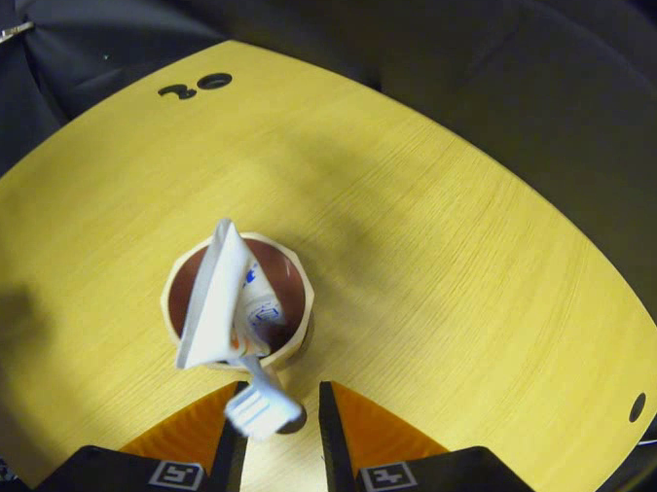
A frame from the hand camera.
Give me the range from the camera to the spot at pixel 254,466. In cm, please.
17.5 centimetres
Say the depth of the spot at pixel 329,60. In cm, please.
34.7 centimetres
Give me the depth of the spot at pixel 141,54. In cm, please.
44.2 centimetres
From the camera's point of view, is the spot at pixel 298,385 or the spot at pixel 482,296 farther away?
the spot at pixel 482,296
Compute the depth of the spot at pixel 30,346 in camera coordinates. In cm, please.
19.0 centimetres
What's the camera depth reading for the spot at pixel 241,211? In cm, please.
27.4 centimetres
